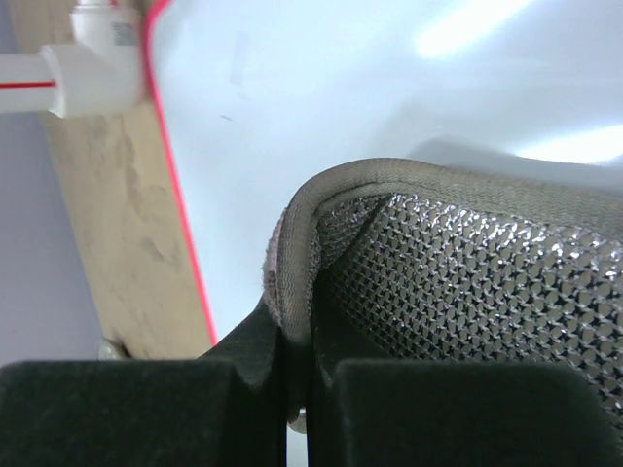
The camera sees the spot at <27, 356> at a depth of 50.0 centimeters.
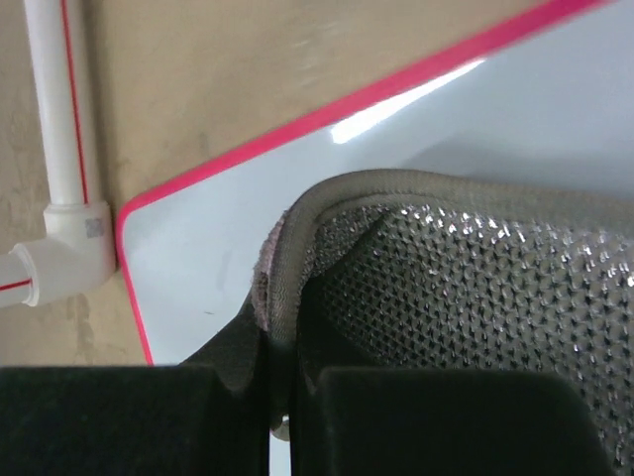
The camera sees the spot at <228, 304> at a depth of 18.5 centimeters.
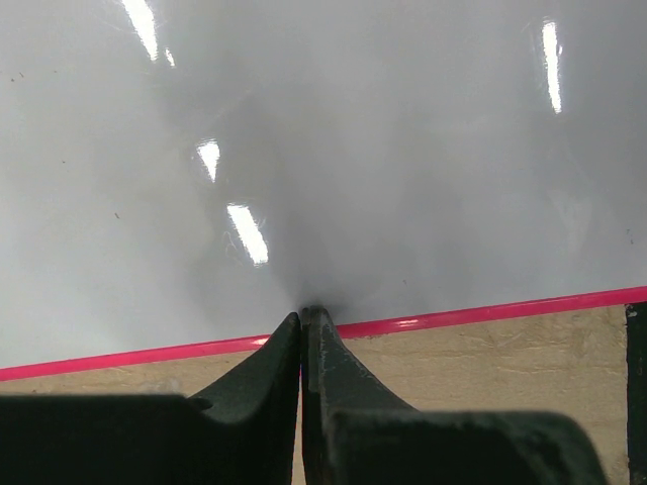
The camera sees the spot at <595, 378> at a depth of 16.1 centimeters.
